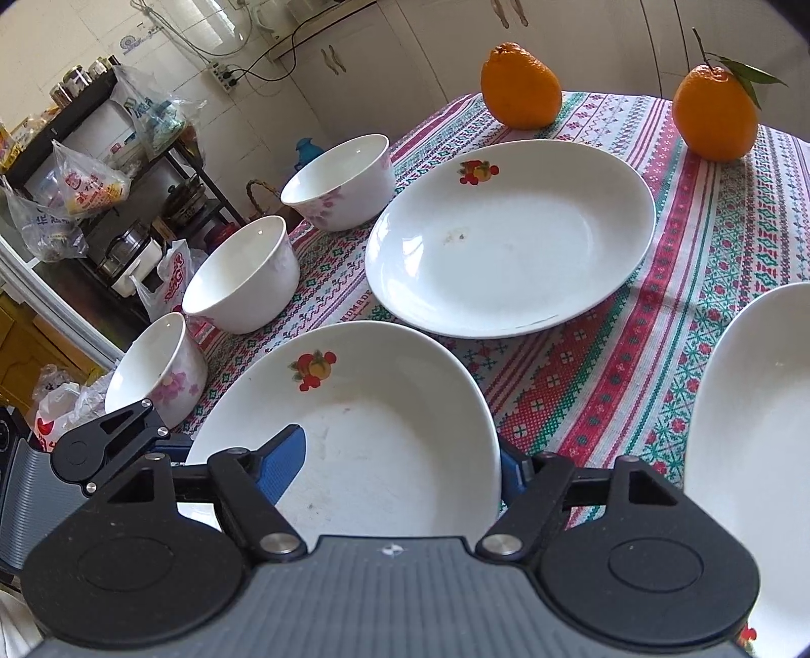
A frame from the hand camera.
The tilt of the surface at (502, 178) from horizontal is 38°.
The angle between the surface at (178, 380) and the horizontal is 74°.
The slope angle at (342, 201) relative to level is 73°.
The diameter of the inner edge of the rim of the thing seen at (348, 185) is 10.2 cm.
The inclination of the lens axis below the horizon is 44°.
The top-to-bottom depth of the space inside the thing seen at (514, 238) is 3.2 cm.
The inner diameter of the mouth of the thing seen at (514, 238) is 17.1 cm.
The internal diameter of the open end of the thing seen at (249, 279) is 10.3 cm.
